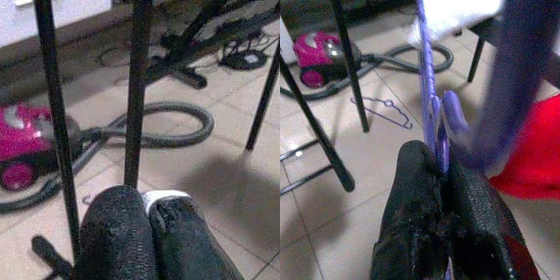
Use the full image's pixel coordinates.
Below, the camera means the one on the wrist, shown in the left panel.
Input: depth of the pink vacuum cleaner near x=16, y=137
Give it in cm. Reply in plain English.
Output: Relative to the camera, the pink vacuum cleaner near x=16, y=137 sits at a depth of 106.4 cm.
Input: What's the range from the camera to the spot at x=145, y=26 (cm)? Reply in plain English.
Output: The spot at x=145, y=26 lies at roughly 63.7 cm from the camera.
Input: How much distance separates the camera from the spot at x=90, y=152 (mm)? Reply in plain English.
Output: The distance between the lens and the spot at x=90, y=152 is 1211 mm.
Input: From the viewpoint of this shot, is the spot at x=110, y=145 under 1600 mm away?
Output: yes
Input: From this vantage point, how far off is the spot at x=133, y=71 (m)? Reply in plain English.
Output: In camera coordinates, the spot at x=133, y=71 has a depth of 0.679 m.
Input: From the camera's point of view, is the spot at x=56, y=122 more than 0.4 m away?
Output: yes
